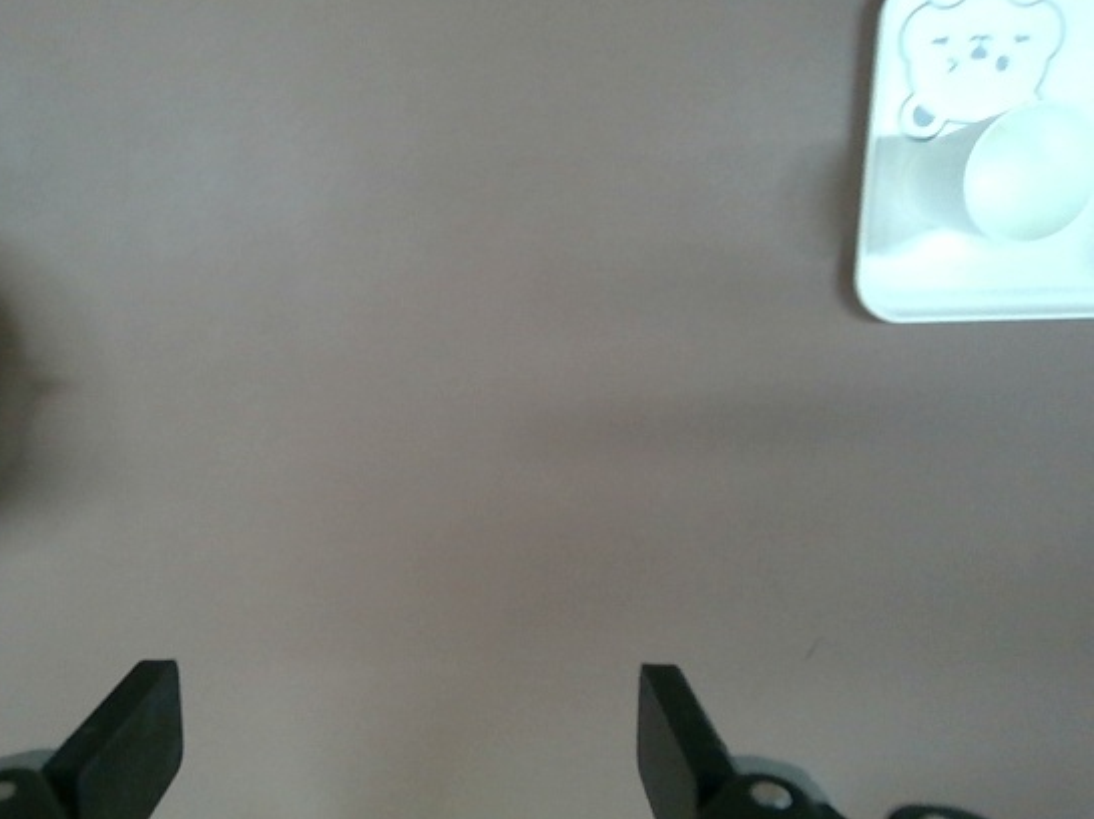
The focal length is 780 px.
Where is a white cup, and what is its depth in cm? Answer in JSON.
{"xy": [1010, 177], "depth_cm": 45.5}
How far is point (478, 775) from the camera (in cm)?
61.3
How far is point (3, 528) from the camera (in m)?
0.565
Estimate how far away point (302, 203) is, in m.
0.511
